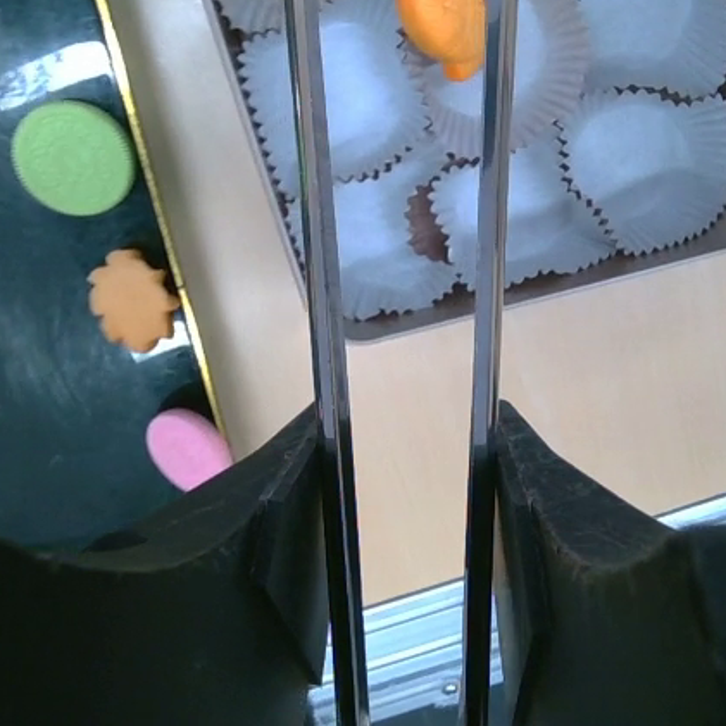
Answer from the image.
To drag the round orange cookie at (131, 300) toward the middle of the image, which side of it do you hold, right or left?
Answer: Right.
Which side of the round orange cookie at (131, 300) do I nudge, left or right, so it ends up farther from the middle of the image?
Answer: Right.
